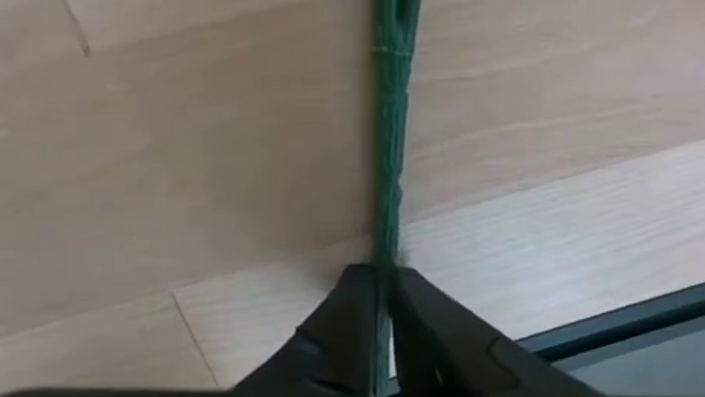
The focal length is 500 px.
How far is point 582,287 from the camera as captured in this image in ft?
0.417

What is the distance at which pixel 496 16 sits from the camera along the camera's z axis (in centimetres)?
9.6

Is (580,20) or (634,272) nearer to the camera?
(580,20)

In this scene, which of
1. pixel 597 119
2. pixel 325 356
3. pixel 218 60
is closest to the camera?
pixel 325 356

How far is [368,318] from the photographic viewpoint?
0.080 meters

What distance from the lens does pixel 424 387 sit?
0.256 feet

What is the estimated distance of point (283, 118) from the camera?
96mm

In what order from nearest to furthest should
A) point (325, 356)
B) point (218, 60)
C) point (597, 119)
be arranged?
point (325, 356) → point (218, 60) → point (597, 119)

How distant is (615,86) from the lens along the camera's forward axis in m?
0.107

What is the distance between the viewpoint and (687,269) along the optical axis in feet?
0.434

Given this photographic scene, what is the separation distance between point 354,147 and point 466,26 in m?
0.032

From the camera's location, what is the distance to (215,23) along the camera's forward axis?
8.7 cm

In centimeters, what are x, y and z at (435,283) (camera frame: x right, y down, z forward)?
(1.9, 2.0, 11.7)

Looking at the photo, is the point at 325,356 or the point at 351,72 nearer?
the point at 325,356

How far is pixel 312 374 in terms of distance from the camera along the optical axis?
6.0cm

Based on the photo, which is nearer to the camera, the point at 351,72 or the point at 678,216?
the point at 351,72

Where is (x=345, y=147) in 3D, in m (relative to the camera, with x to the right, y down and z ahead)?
(-0.002, -0.010, 0.101)

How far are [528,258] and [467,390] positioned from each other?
0.216 feet

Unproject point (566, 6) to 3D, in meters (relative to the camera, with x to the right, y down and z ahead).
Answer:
(0.042, -0.038, 0.098)

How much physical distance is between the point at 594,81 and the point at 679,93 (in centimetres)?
2.2

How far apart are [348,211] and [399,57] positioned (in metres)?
0.034
